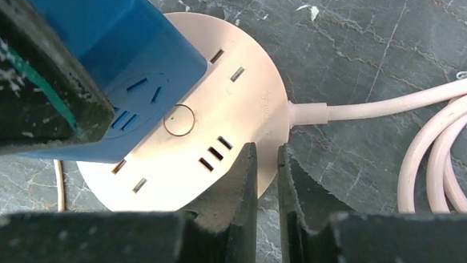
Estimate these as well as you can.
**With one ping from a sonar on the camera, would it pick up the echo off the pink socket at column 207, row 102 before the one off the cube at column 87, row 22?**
No.

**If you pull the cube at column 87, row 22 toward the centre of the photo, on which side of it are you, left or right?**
Right.

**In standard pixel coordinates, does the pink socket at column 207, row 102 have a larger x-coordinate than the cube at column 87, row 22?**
Yes.

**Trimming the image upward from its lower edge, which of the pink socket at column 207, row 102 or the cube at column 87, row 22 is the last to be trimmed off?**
The cube.

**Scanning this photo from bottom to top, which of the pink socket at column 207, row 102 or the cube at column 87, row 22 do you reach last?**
The cube.

